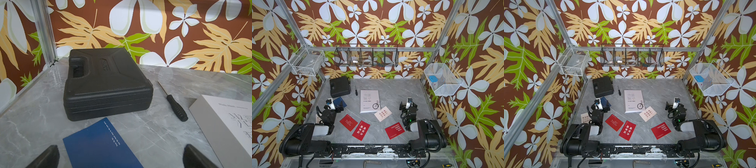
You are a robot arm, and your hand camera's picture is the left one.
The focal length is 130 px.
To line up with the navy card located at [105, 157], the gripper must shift left.
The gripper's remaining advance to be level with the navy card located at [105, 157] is 7.6cm.
